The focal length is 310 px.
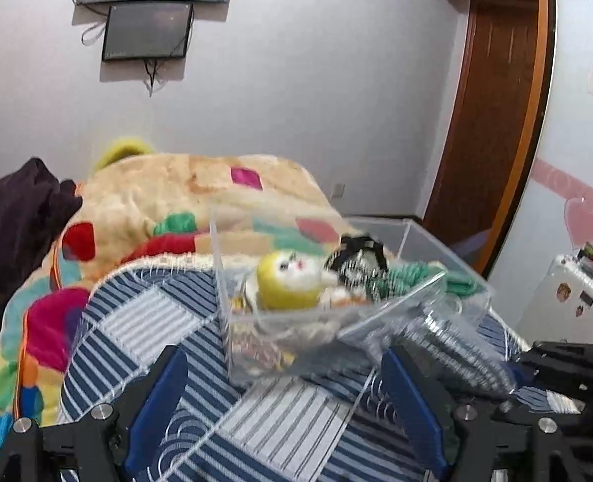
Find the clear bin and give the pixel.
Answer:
(335,316)

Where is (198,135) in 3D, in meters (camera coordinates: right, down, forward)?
(-0.488, -0.542, 1.431)

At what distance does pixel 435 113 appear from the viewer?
2.020m

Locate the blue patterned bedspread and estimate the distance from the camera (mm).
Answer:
(285,446), 167 mm

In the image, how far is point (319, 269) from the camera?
0.221 metres

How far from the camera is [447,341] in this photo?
148mm

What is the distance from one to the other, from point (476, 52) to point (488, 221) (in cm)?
127.5

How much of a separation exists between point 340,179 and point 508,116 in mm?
1267

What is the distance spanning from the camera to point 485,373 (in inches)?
5.19

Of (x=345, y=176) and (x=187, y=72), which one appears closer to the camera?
(x=187, y=72)

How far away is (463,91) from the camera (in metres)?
1.847

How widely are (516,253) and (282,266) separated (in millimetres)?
1359

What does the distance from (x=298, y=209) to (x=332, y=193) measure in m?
1.285

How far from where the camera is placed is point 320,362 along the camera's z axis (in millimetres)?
218

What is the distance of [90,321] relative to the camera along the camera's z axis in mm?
232

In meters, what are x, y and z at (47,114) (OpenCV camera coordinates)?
(-1.153, -0.638, 0.996)

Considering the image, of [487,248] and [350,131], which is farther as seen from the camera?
[350,131]

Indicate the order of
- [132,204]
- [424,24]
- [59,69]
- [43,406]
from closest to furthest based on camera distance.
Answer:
1. [43,406]
2. [132,204]
3. [59,69]
4. [424,24]

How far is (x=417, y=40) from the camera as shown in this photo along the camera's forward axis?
165.1 cm
